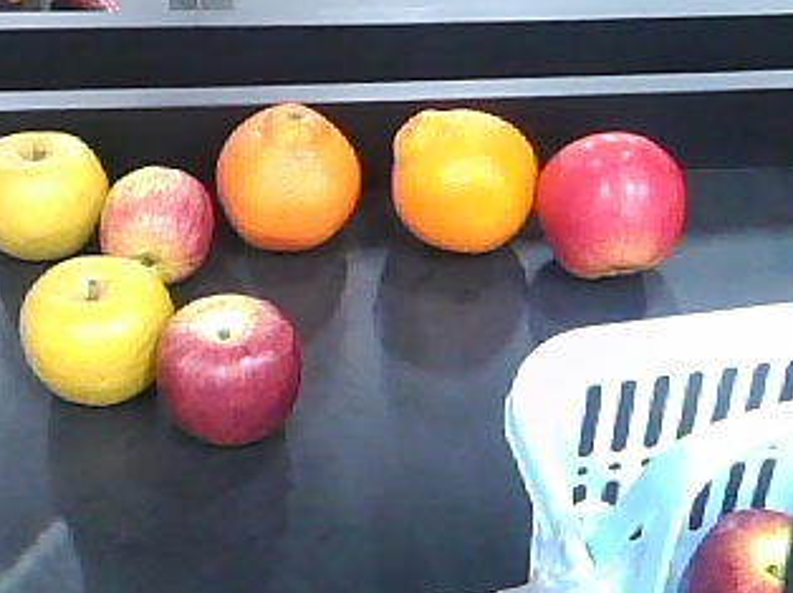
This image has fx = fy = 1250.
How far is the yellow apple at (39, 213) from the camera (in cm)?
78.4
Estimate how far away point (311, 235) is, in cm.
78.1
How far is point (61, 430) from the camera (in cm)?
68.0
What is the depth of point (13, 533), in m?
0.62
